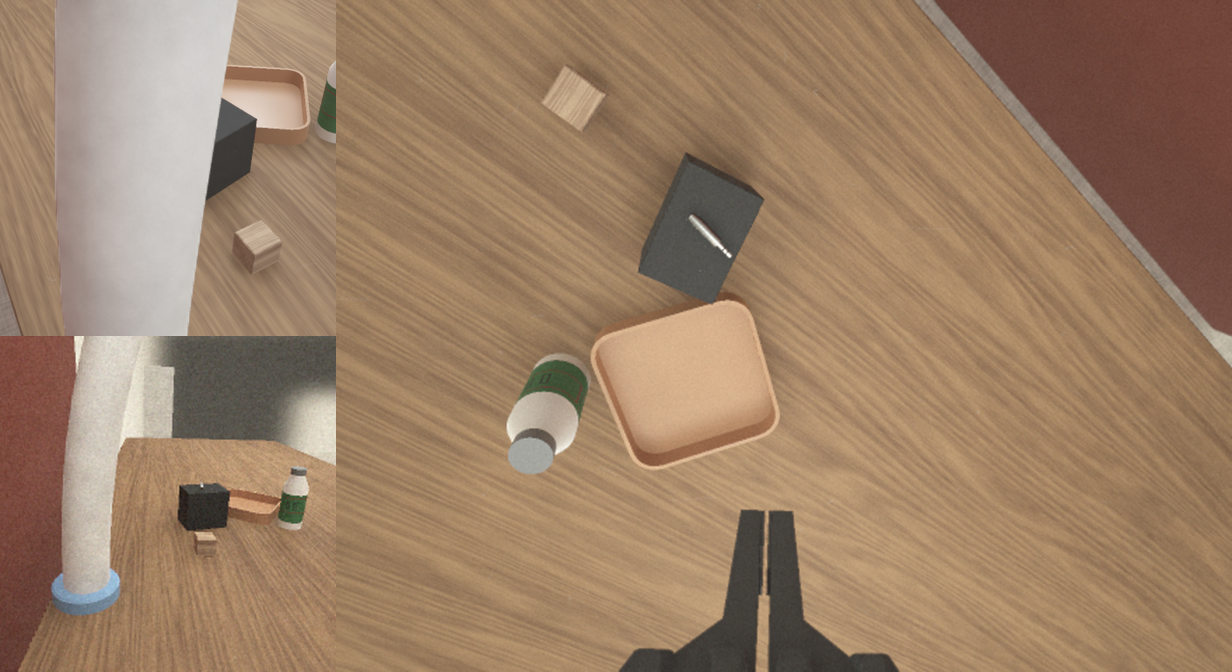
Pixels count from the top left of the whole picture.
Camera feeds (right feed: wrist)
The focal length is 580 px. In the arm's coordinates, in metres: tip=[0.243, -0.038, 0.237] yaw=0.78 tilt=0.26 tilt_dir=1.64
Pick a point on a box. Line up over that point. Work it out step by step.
Box: pixel (685, 244)
Going straight down, the gripper lands at: (702, 251)
Gap right in the image ≈ -0.013 m
Gap up in the image ≈ 0.006 m
Image right, in the arm's axes = (cos(yaw), sin(yaw)) = (cos(0.78), sin(0.78)) = (0.711, 0.703)
Image up, in the arm's axes = (-sin(yaw), cos(yaw)) = (-0.703, 0.711)
Move = gap right × image right + gap up × image up = -0.013 × (0.711, 0.703) + 0.006 × (-0.703, 0.711) = (-0.013, -0.005) m
Goal = tip + move = (0.243, -0.038) + (-0.013, -0.005) = (0.230, -0.043) m
Distance to move = √((-0.013)² + (-0.005)²) = 0.014 m
Lined up to begin with (within 0.02 m)? 0.014 < 0.02, so yes
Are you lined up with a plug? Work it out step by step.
Plug: pixel (707, 232)
Going straight down, the gripper lands at: (702, 251)
Gap right in the image ≈ 0.003 m
Gap up in the image ≈ 0.015 m
Image right, in the arm's axes = (cos(yaw), sin(yaw)) = (cos(0.78), sin(0.78)) = (0.711, 0.703)
Image up, in the arm's axes = (-sin(yaw), cos(yaw)) = (-0.703, 0.711)
Move = gap right × image right + gap up × image up = 0.003 × (0.711, 0.703) + 0.015 × (-0.703, 0.711) = (-0.008, 0.013) m
Goal = tip + move = (0.243, -0.038) + (-0.008, 0.013) = (0.235, -0.025) m
Distance to move = √((-0.008)² + 0.013²) = 0.015 m
Lined up (within 0.02 m)? 0.015 < 0.02, so yes
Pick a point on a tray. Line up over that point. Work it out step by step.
Tray: pixel (686, 381)
Going straight down, the gripper lands at: (702, 251)
Gap right in the image ≈ -0.013 m
Gap up in the image ≈ -0.142 m
Image right, in the arm's axes = (cos(yaw), sin(yaw)) = (cos(0.78), sin(0.78)) = (0.711, 0.703)
Image up, in the arm's axes = (-sin(yaw), cos(yaw)) = (-0.703, 0.711)
Move = gap right × image right + gap up × image up = -0.013 × (0.711, 0.703) + (-0.142) × (-0.703, 0.711) = (0.091, -0.110) m
Goal = tip + move = (0.243, -0.038) + (0.091, -0.110) = (0.334, -0.148) m
Distance to move = √(0.091² + (-0.110)²) = 0.143 m
Lined up to begin with (within 0.02 m)? 0.143 ≥ 0.02, so no
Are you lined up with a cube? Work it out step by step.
Cube: pixel (574, 98)
Going straight down, the gripper lands at: (702, 251)
Gap right in the image ≈ -0.088 m
Gap up in the image ≈ 0.101 m
Image right, in the arm's axes = (cos(yaw), sin(yaw)) = (cos(0.78), sin(0.78)) = (0.711, 0.703)
Image up, in the arm's axes = (-sin(yaw), cos(yaw)) = (-0.703, 0.711)
Move = gap right × image right + gap up × image up = -0.088 × (0.711, 0.703) + 0.101 × (-0.703, 0.711) = (-0.134, 0.010) m
Goal = tip + move = (0.243, -0.038) + (-0.134, 0.010) = (0.109, -0.028) m
Distance to move = √((-0.134)² + 0.010²) = 0.134 m
Lined up (within 0.02 m)? 0.134 ≥ 0.02, so no
